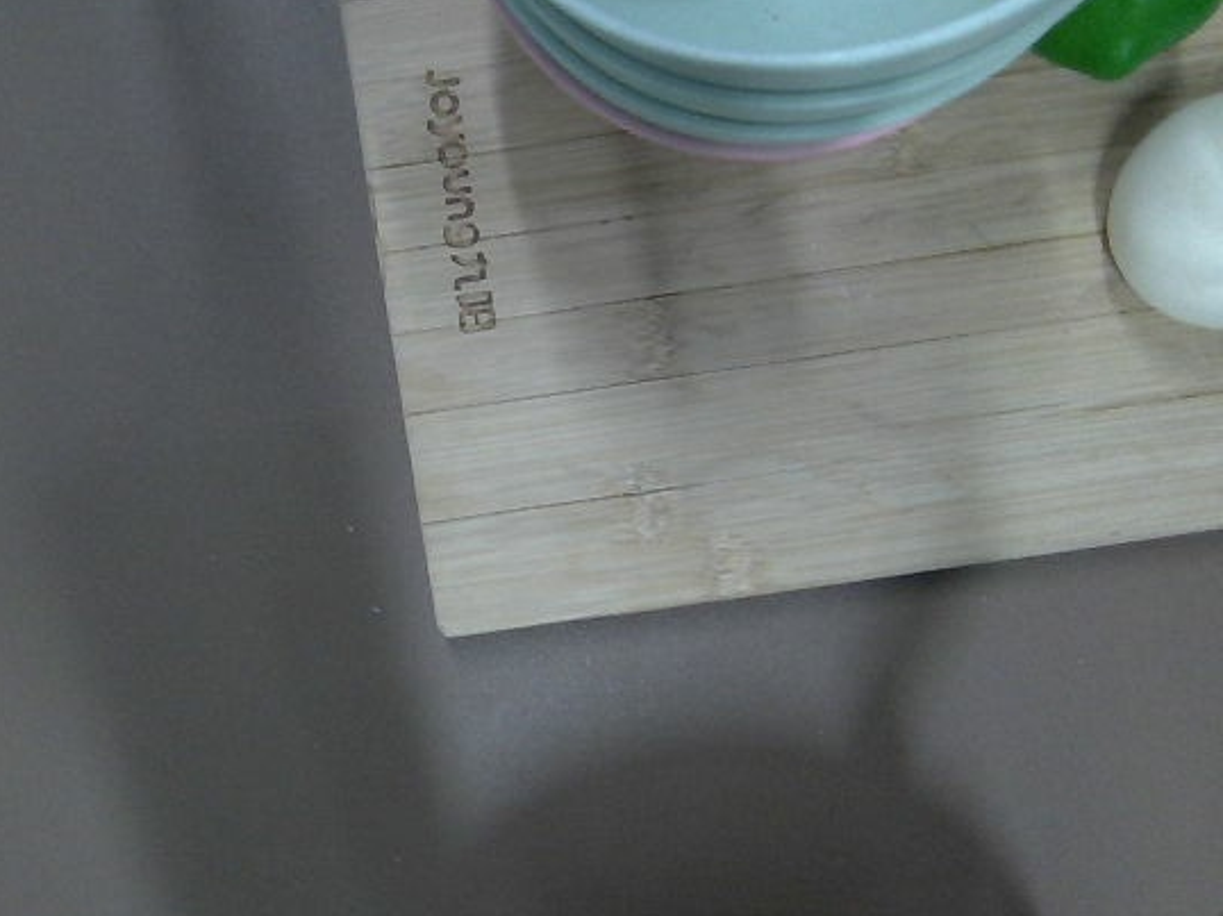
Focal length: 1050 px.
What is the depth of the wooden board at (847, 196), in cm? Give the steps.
Actual size ≈ 20.1 cm
Edge pixels: (383, 258), (1120, 160)
Size in the image = √((1120 − 383)² + (258 − 160)²) = 743 px
Distance = focal length × actual size / size in the image = 1050 × 20.1 / 743 = 28.4 cm
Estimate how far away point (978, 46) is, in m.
0.175
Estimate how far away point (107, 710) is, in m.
0.318
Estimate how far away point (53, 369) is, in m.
0.309
